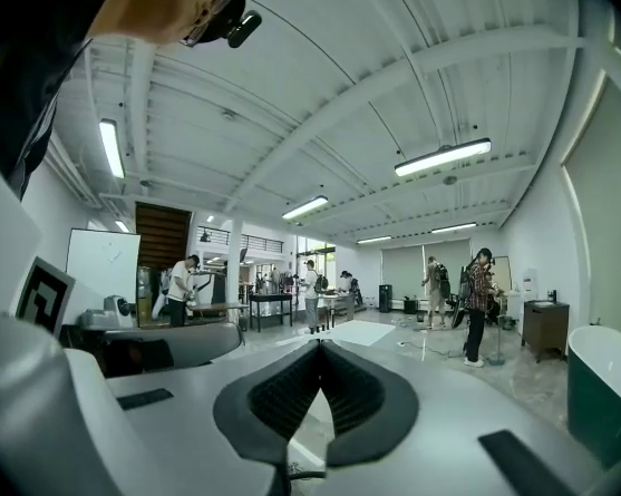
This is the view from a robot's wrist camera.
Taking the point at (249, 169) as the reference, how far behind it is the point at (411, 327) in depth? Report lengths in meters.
1.05 metres

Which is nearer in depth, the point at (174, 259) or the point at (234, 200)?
the point at (234, 200)

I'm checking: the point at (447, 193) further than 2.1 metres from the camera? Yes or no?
yes

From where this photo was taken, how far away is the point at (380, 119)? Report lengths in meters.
1.57 metres

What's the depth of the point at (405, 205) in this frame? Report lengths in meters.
3.62 metres

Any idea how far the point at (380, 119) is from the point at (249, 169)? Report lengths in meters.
2.07 metres

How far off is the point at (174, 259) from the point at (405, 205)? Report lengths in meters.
6.11 metres

